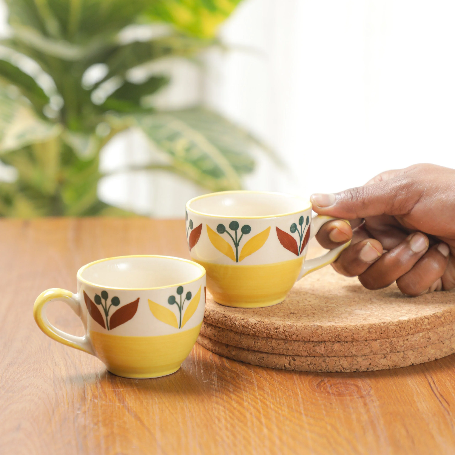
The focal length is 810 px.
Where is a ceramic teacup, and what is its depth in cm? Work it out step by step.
Pixel: (133, 313)
Edge pixels: (34, 318), (204, 309)
Apparent size = sqrt((204 - 34)^2 + (318 - 309)^2) = 170 px
Actual size ≈ 9.8 cm
Distance = focal length * actual size / apparent size = 810 * 9.8 / 170 = 46.7 cm
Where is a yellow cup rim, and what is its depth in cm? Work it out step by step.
Pixel: (139, 289)
Edge pixels: (77, 273), (204, 270)
Apparent size = sqrt((204 - 77)^2 + (273 - 270)^2) = 127 px
Actual size ≈ 7.6 cm
Distance = focal length * actual size / apparent size = 810 * 7.6 / 127 = 48.5 cm
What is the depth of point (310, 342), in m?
0.49
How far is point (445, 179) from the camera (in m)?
0.56
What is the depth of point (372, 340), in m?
0.49
